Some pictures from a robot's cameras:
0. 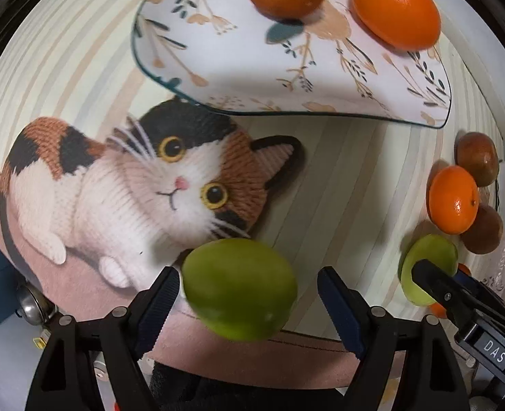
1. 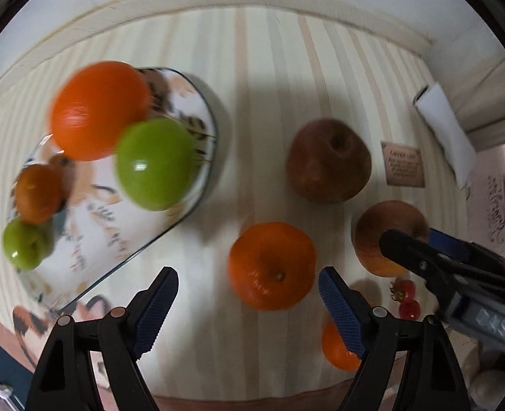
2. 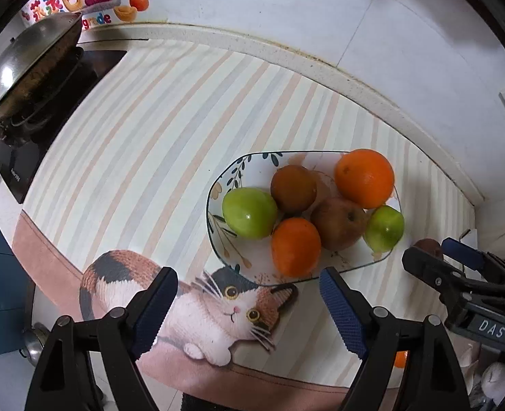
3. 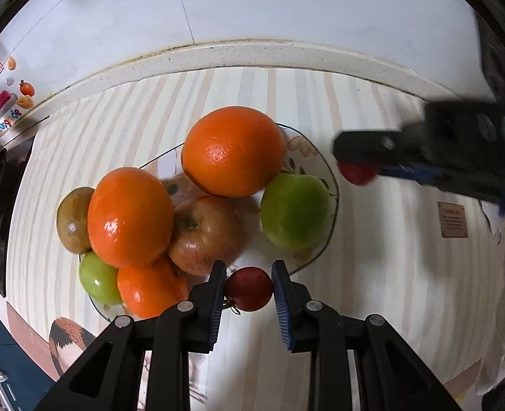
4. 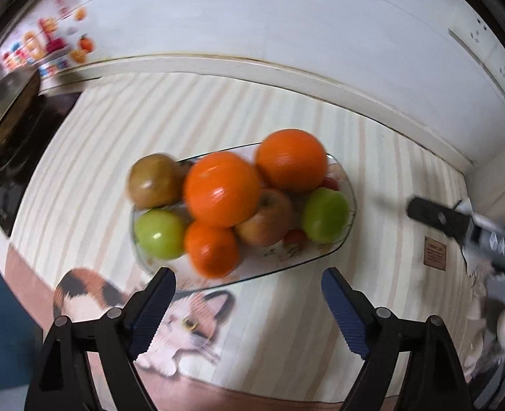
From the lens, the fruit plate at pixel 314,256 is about 8.6in away.
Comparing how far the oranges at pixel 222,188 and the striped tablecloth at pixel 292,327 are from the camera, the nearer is the oranges.
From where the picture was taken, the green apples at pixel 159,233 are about 7.6in away.
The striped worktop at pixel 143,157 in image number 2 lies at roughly 10.4in from the camera.
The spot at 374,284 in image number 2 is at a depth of 10.1in.
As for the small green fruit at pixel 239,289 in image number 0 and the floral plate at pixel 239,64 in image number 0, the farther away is the floral plate.
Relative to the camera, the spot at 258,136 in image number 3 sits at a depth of 5.7in.
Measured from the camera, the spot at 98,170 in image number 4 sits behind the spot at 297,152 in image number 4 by 2.7in.
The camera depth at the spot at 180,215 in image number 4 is 8.2in.
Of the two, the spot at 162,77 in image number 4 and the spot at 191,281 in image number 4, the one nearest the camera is the spot at 191,281 in image number 4.
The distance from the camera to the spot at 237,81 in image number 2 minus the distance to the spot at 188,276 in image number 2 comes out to 3.3in.
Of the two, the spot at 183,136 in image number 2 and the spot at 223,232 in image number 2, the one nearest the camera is the spot at 223,232 in image number 2.
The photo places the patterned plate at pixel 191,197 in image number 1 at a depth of 5.5in.
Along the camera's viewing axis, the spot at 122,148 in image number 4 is 11.3in out.
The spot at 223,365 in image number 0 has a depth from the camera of 5.4in.
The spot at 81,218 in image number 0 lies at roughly 4.4in from the camera.
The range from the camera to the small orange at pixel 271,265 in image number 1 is 4.8in.
